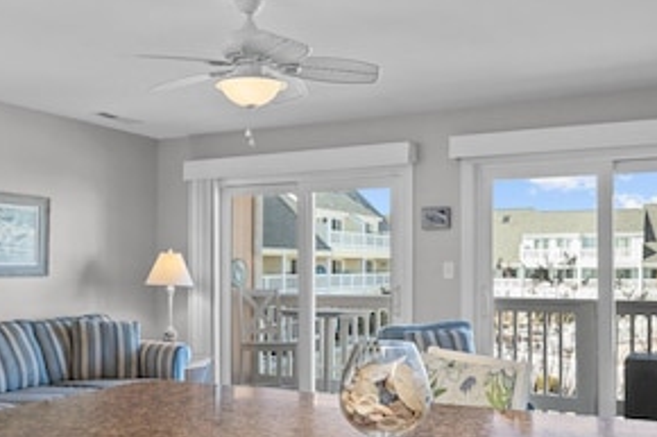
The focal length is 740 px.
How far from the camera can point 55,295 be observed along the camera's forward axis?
558 cm

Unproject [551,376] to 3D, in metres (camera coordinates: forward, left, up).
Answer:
(4.94, -1.53, -1.09)

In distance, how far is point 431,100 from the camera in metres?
5.07

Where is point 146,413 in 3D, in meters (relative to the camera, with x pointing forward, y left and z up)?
(1.66, 0.41, -0.44)

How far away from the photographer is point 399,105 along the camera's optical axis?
5.21m

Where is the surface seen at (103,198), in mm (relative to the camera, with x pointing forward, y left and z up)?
(6046, 1788, 148)

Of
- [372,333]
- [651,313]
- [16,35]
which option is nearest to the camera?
[16,35]

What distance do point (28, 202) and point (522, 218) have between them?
3472 mm

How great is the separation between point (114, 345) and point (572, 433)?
4406mm

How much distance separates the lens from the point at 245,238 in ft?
20.7

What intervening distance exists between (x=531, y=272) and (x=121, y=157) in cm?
344

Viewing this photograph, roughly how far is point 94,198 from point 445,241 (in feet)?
9.13

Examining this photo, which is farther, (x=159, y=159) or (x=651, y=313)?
(x=159, y=159)

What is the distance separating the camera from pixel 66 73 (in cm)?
447

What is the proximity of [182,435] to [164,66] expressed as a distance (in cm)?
325

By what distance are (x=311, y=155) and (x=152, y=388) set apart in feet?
12.6

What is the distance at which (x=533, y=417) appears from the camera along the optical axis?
1.58 m

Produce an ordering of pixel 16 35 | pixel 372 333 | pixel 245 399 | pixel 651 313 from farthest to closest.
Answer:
1. pixel 372 333
2. pixel 651 313
3. pixel 16 35
4. pixel 245 399

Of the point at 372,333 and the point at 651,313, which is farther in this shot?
the point at 372,333

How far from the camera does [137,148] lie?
6402mm

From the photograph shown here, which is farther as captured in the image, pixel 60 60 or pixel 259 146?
pixel 259 146

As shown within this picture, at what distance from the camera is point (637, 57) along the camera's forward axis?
157 inches

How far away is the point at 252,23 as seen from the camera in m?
3.34
